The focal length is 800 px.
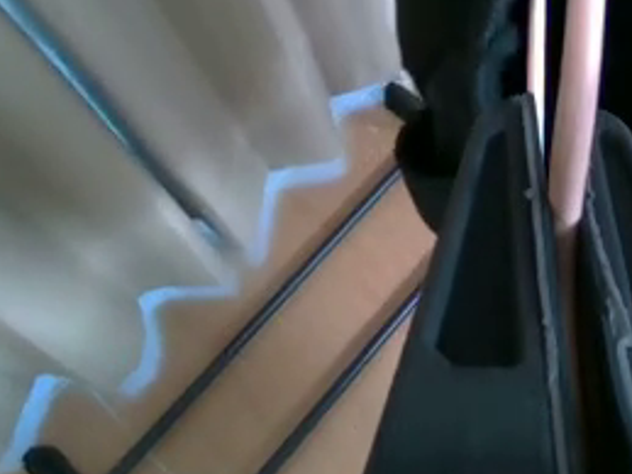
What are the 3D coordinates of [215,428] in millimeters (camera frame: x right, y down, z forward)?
(-139, 283, 1282)

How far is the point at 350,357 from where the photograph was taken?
4.165 feet

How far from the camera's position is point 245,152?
1.288m

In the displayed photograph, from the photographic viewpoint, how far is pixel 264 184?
4.509 feet

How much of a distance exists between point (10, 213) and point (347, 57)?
0.559 meters

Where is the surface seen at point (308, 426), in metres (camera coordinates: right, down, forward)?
(-0.003, 0.278, 1.241)

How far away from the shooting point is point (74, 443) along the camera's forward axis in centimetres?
133.1

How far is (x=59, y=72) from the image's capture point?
2.889 feet

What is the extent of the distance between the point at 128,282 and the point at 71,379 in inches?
6.19

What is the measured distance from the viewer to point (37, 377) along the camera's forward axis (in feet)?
4.356

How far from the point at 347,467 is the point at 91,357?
397 mm

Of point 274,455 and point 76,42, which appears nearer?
point 76,42

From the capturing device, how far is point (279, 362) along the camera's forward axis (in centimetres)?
129.7

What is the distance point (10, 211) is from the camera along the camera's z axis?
40.32 inches

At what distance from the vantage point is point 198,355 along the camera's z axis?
133.3cm

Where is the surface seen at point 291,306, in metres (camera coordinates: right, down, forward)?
(-0.032, 0.109, 1.328)

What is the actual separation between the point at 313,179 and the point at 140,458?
50.1 centimetres

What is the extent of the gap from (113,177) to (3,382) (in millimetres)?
402

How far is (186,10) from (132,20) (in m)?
0.087
